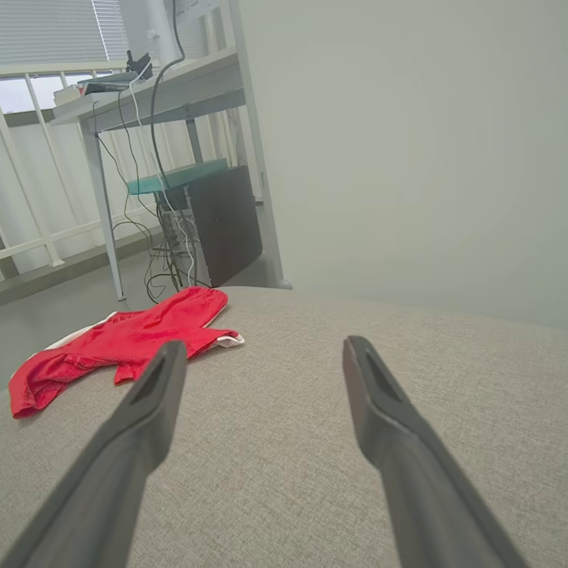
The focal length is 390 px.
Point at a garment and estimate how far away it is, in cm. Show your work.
Location: (125, 343)
Endpoints: (9, 386), (219, 315)
Apparent span = sqrt((219 - 9)**2 + (386 - 315)**2) = 222 px
Physical span ~ 24.4 cm
Depth = focal length * physical span / apparent span = 390 * 24.4 / 222 = 42.9 cm
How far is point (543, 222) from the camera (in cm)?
56.8
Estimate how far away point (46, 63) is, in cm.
206.6
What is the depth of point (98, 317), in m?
1.69
